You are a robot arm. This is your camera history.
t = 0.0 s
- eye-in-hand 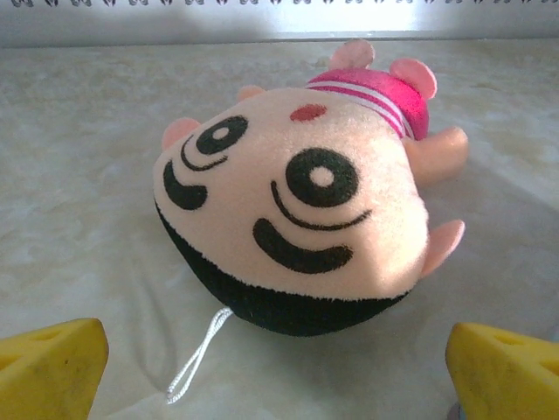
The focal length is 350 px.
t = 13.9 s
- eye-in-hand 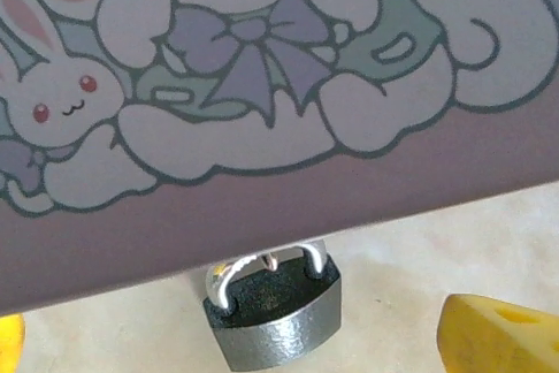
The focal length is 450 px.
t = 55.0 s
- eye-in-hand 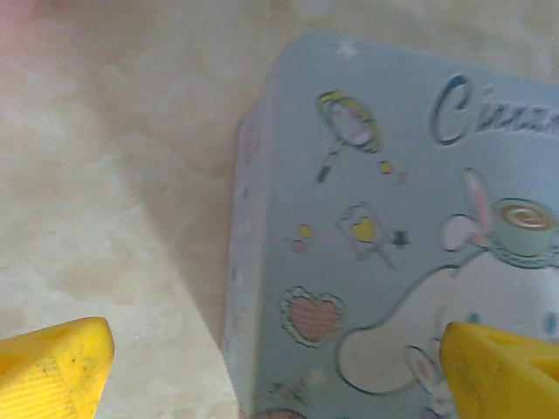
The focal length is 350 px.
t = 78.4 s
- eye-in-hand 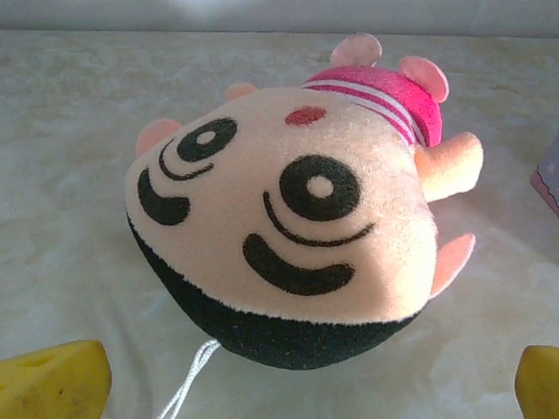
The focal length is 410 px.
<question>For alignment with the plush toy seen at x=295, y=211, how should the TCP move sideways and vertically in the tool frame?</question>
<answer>You'd go 0.005 meters to the left and 0.022 meters up.</answer>
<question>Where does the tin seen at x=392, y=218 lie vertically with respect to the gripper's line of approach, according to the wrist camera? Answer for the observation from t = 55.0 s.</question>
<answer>It's 0.026 meters up.</answer>
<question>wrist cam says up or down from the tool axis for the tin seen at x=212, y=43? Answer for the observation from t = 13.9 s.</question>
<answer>The gripper should go up.</answer>
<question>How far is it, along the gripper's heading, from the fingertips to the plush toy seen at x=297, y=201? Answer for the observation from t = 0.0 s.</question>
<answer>0.030 meters forward.</answer>
